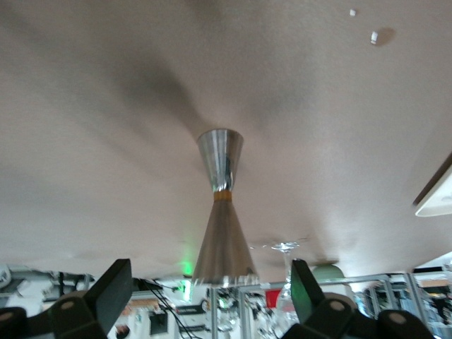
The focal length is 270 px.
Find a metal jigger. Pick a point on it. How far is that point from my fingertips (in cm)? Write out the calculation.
Where the fingertips would meet: at (211, 276), depth ≈ 16.4 cm
Metal jigger: at (222, 212), depth ≈ 20.0 cm
Forward = object depth - fingertip depth = 20.0 - 16.4 = 3.6 cm
Right of the fingertips ≈ 0.6 cm
Down from the fingertips ≈ -3.3 cm
Straight-line distance = √(forward² + right² + down²) = √(3.6² + 0.6² + (-3.3)²) = 4.9 cm
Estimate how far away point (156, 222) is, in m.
0.437
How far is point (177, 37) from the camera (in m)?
0.144
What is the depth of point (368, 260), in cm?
100.3
